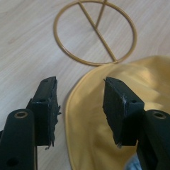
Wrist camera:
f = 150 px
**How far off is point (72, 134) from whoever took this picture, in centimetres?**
21.2 centimetres.

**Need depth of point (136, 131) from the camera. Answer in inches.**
3.2 inches.

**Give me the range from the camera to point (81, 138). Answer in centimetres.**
20.6 centimetres.

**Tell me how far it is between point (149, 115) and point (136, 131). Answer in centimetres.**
1.2 centimetres.

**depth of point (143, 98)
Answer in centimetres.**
16.4 centimetres.

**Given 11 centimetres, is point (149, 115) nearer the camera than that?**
Yep.

